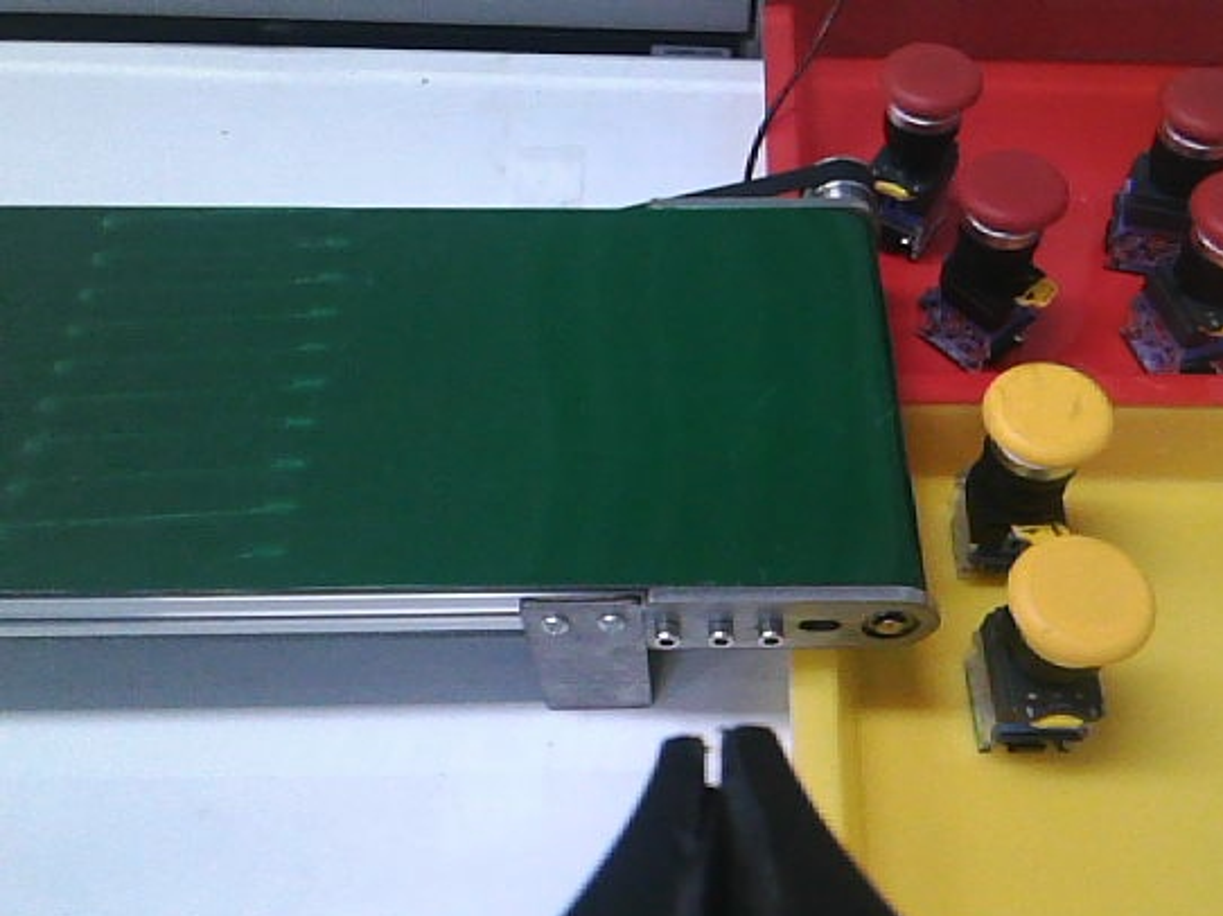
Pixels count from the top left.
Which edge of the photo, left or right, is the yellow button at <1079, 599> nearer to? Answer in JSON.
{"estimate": "right"}
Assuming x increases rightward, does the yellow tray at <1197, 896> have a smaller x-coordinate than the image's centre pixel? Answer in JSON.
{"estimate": "no"}
